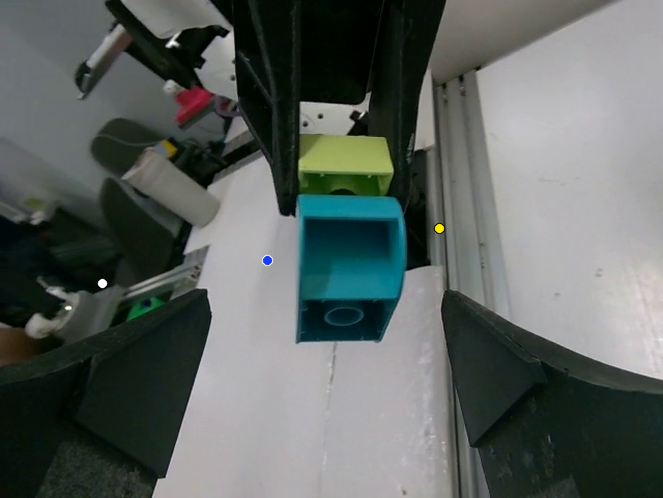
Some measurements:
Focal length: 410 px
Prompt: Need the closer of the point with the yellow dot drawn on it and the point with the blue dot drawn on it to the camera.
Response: the point with the yellow dot drawn on it

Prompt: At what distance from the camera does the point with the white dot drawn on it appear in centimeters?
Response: approximately 252.0 centimetres

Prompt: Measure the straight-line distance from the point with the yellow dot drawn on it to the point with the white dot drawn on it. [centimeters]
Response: approximately 258.9 centimetres

